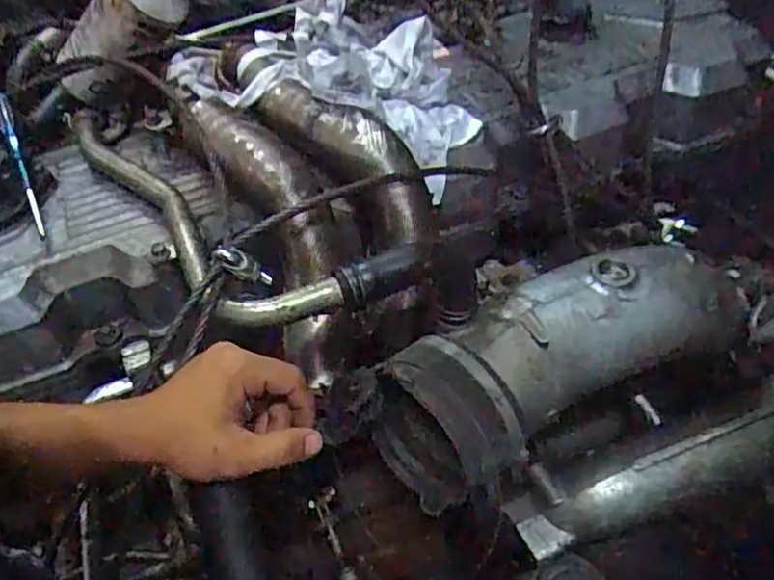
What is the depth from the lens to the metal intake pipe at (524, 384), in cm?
58.4
